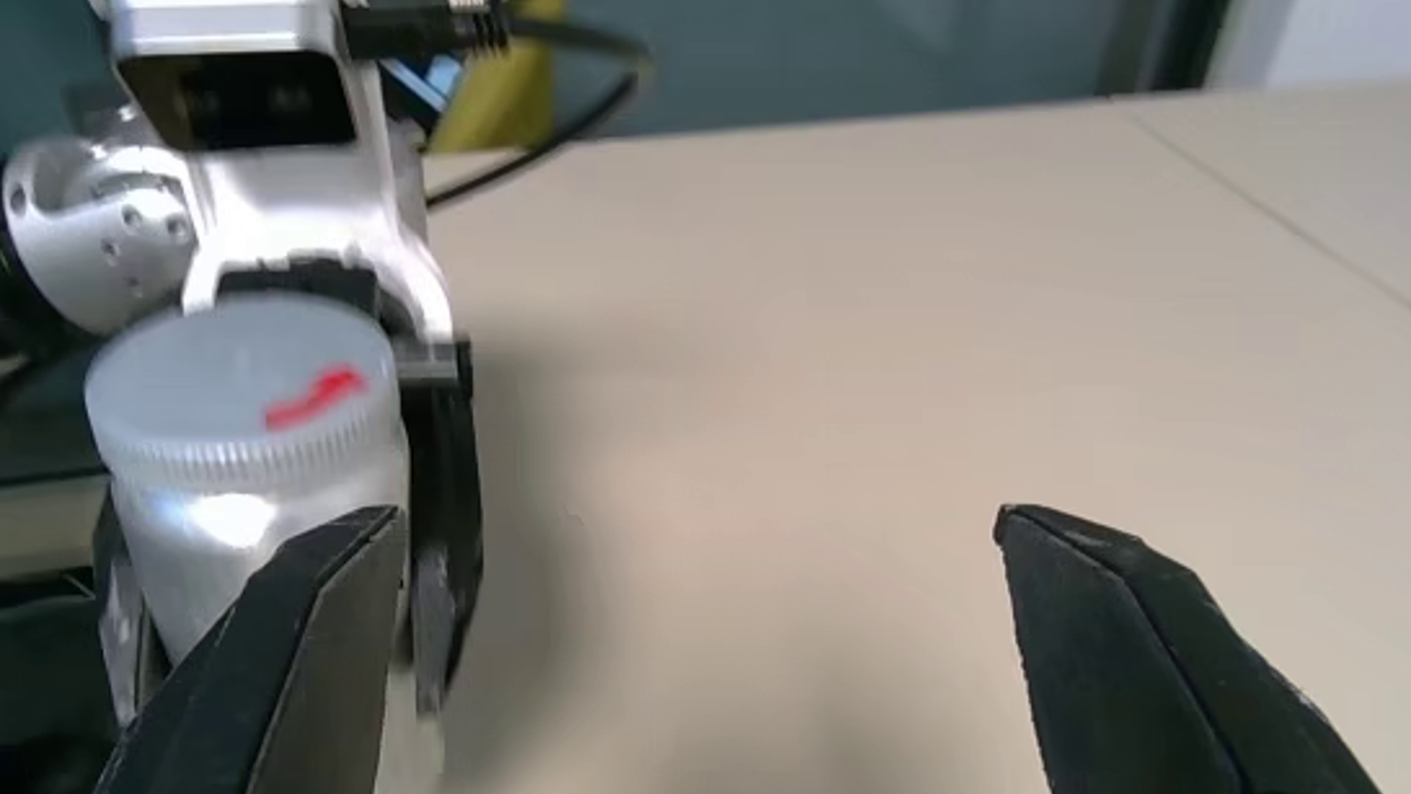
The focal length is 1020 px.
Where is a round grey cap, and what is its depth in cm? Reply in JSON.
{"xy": [262, 391], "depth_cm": 18.3}
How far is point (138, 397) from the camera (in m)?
0.180
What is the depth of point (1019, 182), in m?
0.651
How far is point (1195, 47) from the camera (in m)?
1.433
